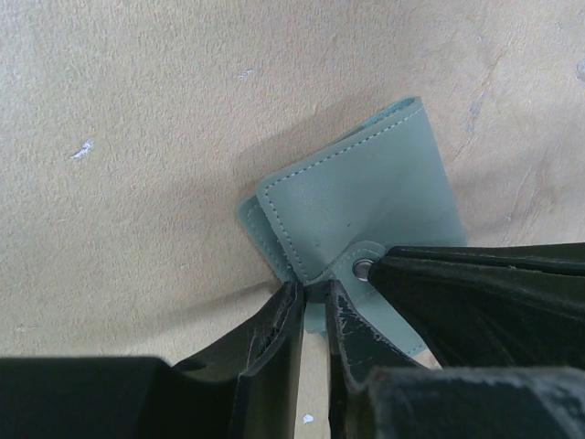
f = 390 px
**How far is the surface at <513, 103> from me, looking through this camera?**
Maybe 6.8 in.

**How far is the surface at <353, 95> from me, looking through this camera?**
Maybe 5.7 in.

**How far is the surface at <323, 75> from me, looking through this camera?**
Maybe 5.5 in.

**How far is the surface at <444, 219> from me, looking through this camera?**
Maybe 6.3 in.

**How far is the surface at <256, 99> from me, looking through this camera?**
Maybe 5.3 in.

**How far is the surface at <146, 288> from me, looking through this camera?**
Maybe 5.6 in.

